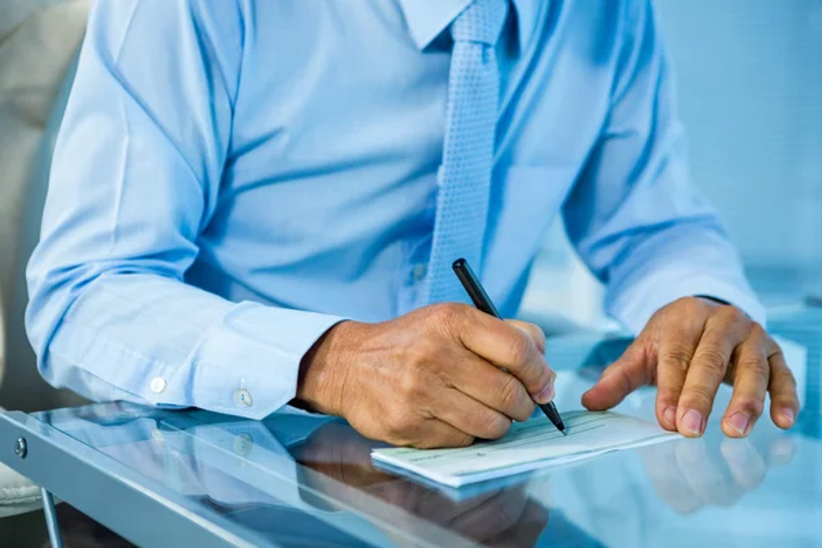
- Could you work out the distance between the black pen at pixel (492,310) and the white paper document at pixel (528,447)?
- 0.09 m
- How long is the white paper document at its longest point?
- 0.16 m
